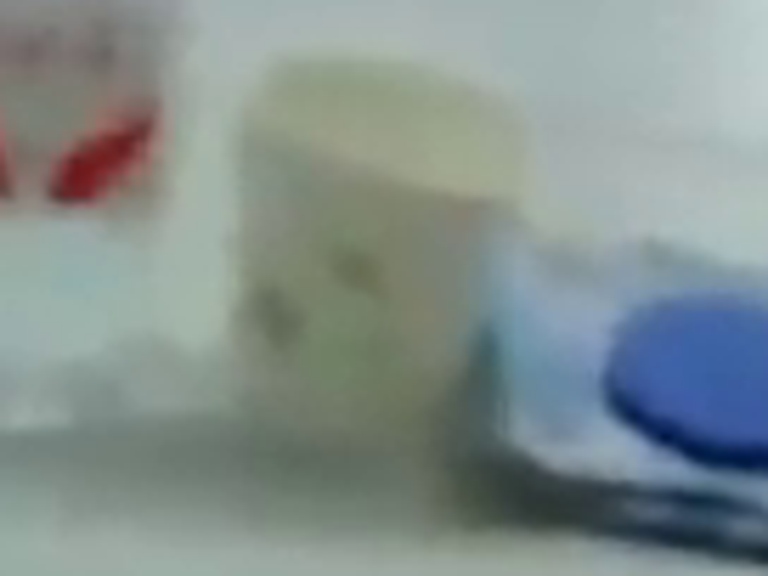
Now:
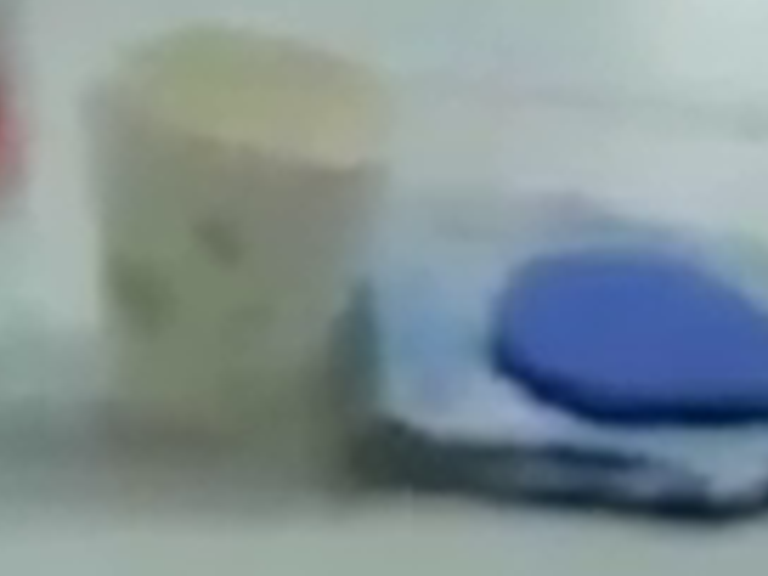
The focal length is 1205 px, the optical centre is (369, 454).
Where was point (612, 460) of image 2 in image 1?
[721, 503]
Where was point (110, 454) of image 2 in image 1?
[231, 471]
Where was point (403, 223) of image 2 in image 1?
[524, 258]
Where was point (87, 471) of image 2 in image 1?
[209, 486]
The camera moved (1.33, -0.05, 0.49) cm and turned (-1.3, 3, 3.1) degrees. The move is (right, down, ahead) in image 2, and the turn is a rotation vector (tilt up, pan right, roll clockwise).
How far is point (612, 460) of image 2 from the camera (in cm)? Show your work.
Same point in image 1: (721, 503)
Lens distortion: too large to triangulate
Depth: about 30.2 cm
